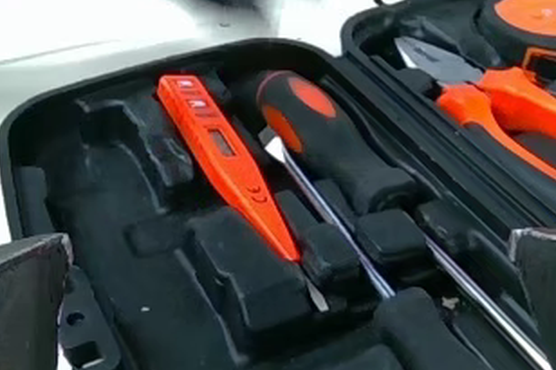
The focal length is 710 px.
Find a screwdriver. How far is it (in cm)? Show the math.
Position in the image: (230, 168)
Edge pixels: (210, 184), (251, 156)
Apparent span = sqrt((251 - 210)^2 + (184 - 156)^2) = 50 px
Actual span: about 1.7 cm
Depth = focal length * actual span / apparent span = 710 * 1.7 / 50 = 24.1 cm
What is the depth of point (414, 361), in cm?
18.7
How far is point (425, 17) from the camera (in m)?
0.323
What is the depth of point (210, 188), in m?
0.260
